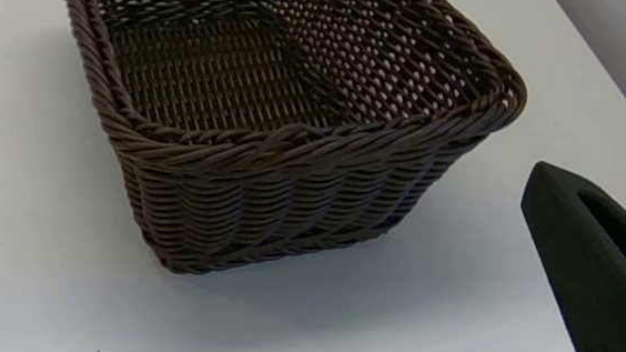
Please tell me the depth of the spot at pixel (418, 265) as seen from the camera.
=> Around 36 cm.
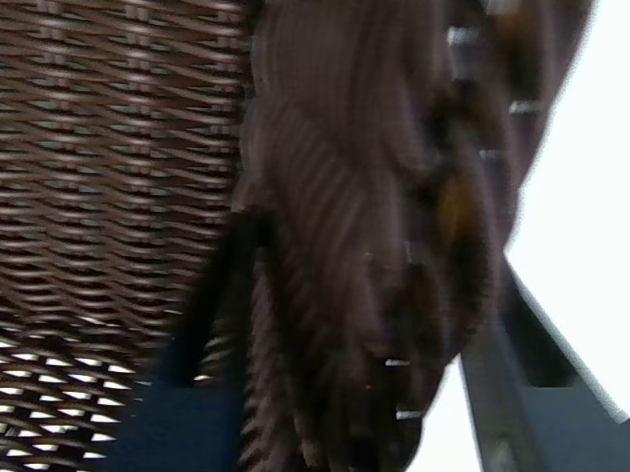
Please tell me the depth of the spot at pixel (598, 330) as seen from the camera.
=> Around 22 cm.
